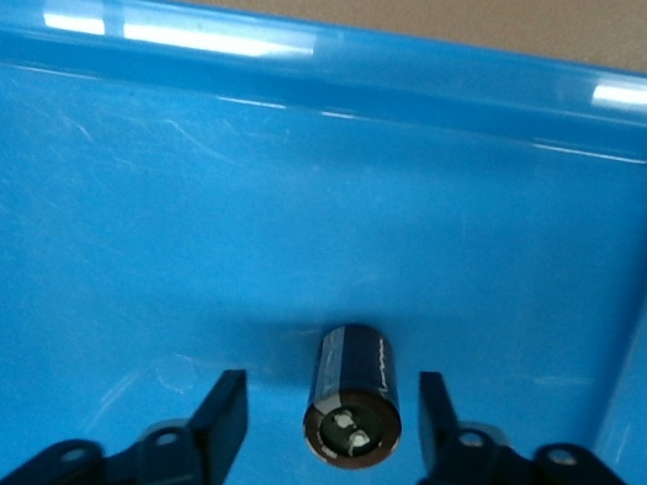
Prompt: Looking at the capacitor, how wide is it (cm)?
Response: approximately 2.6 cm

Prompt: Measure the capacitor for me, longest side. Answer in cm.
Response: approximately 4.9 cm

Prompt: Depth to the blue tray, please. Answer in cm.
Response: approximately 12.9 cm

